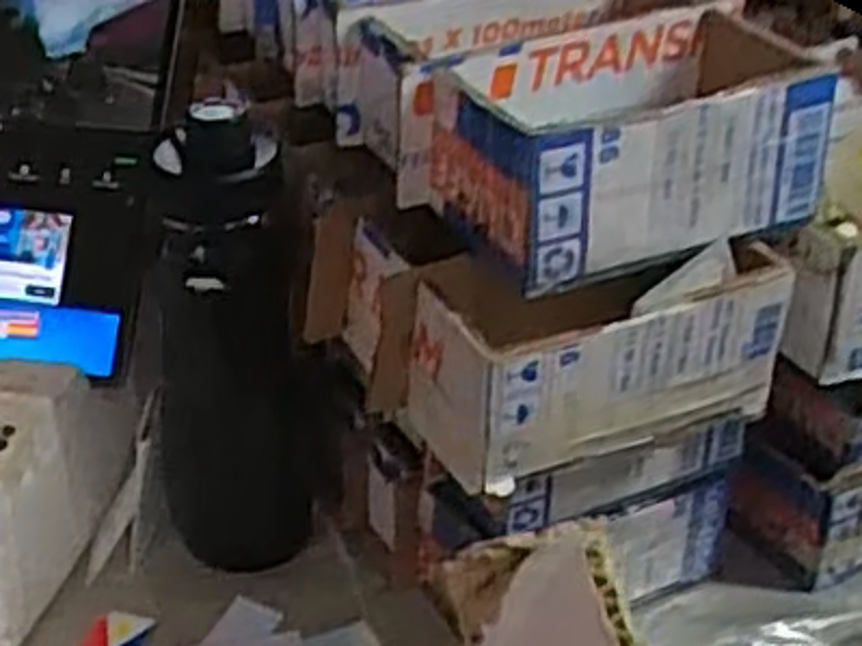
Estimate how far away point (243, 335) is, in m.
0.677
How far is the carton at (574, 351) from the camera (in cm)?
58.5
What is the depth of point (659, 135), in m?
0.545
